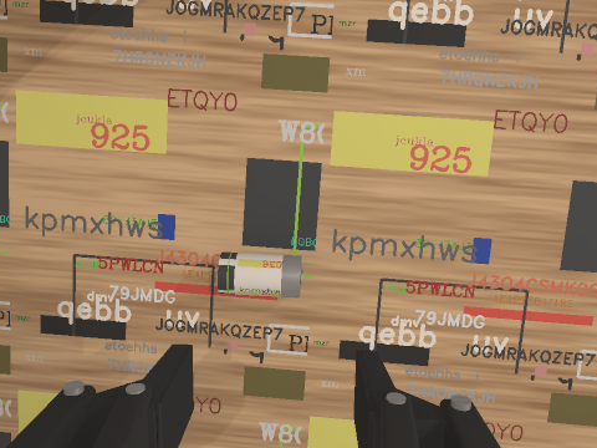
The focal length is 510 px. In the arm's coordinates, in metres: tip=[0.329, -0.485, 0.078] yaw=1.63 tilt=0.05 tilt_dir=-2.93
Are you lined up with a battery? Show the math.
Battery: pixel (260, 274)
Where the gripper would land: (292, 269)
Gap right in the image: about -0.019 m
Gap up in the image: about -0.004 m
Image right, in the arm's axes = (cos(yaw), sin(yaw)) = (cos(1.63), sin(1.63)) = (-0.059, 0.998)
Image up, in the arm's axes = (-sin(yaw), cos(yaw)) = (-0.998, -0.059)
Move = gap right * image right + gap up * image up = -0.019 * (-0.059, 0.998) + (-0.004) * (-0.998, -0.059) = (0.005, -0.019) m
New position = tip + move = (0.329, -0.485) + (0.005, -0.019) = (0.334, -0.504) m
Length of the move = sqrt(0.005^2 + (-0.019)^2) = 0.01965 m
Lined up (within 0.02 m)? 0.01965 < 0.02, so yes
